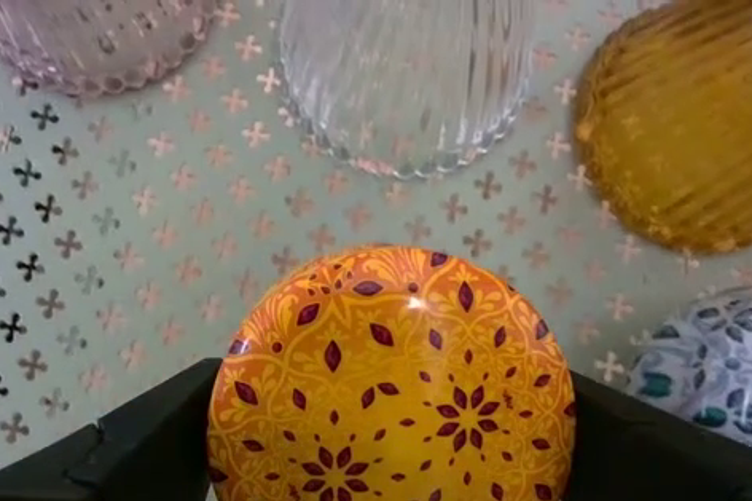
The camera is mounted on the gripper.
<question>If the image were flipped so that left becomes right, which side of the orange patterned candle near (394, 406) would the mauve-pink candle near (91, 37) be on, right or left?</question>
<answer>right</answer>
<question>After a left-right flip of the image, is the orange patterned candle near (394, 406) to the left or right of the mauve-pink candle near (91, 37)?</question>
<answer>left</answer>
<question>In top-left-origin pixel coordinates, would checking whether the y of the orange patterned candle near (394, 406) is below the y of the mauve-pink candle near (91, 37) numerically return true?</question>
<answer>no</answer>
